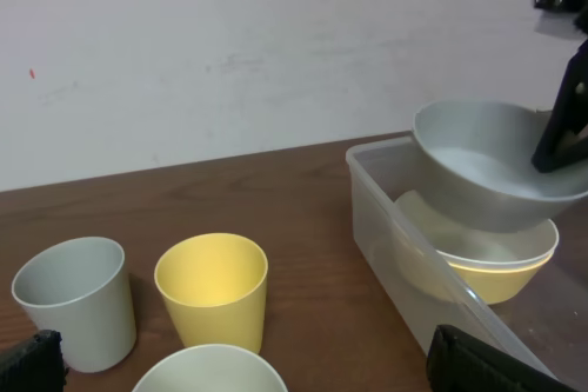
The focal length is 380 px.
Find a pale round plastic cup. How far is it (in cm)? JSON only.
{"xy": [213, 384], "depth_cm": 21.2}
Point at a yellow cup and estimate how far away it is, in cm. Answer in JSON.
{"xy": [209, 272], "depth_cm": 30.0}
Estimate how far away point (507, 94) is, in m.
0.59
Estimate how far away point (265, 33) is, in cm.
51.1
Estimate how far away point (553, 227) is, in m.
0.29
